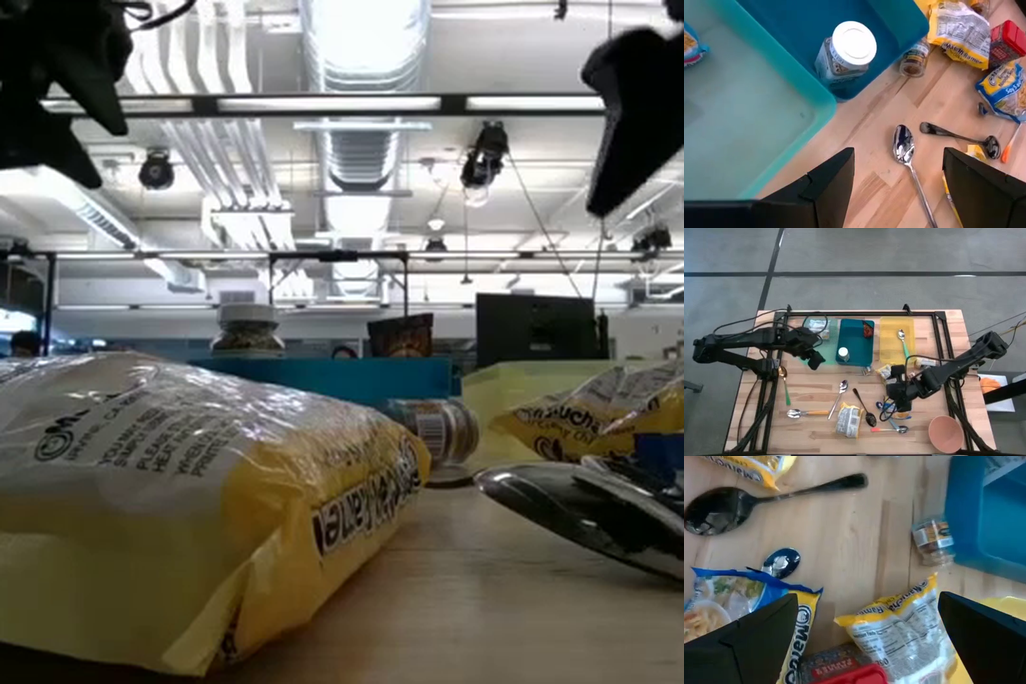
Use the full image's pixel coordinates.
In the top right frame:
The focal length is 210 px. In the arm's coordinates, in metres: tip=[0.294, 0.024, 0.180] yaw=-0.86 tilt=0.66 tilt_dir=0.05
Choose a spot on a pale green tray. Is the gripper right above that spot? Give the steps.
Pale green tray: at (737, 130)
Going straight down, the gripper lands at: (828, 154)
Gap right in the picture ≈ -0.106 m
Gap up in the picture ≈ 0.028 m
Picture right, in the arm's axes = (cos(yaw), sin(yaw)) = (cos(-0.86), sin(-0.86)) = (0.652, -0.758)
Picture up, in the arm's axes = (-sin(yaw), cos(yaw)) = (0.758, 0.652)
Move = gap right * picture right + gap up * picture up = -0.106 * (0.652, -0.758) + 0.028 * (0.758, 0.652) = (-0.048, 0.099) m
Target = tip + move = (0.294, 0.024) + (-0.048, 0.099) = (0.246, 0.123) m
Distance to move = sqrt((-0.048)^2 + 0.099^2) = 0.110 m
Lined up (within 0.02 m)? 0.110 >= 0.02, so no
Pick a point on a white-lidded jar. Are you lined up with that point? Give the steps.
White-lidded jar: at (845, 55)
Going straight down, the gripper lands at: (828, 154)
Gap right in the picture ≈ -0.008 m (as if seen from straight overhead; perspective puts the point's pixel right of the landing spot)
Gap up in the picture ≈ 0.092 m
Picture right, in the arm's axes = (cos(yaw), sin(yaw)) = (cos(-0.86), sin(-0.86)) = (0.652, -0.758)
Picture up, in the arm's axes = (-sin(yaw), cos(yaw)) = (0.758, 0.652)
Move = gap right * picture right + gap up * picture up = -0.008 * (0.652, -0.758) + 0.092 * (0.758, 0.652) = (0.065, 0.066) m
Target = tip + move = (0.294, 0.024) + (0.065, 0.066) = (0.359, 0.090) m
Distance to move = sqrt(0.065^2 + 0.066^2) = 0.093 m
Lined up (within 0.02 m)? 0.093 >= 0.02, so no
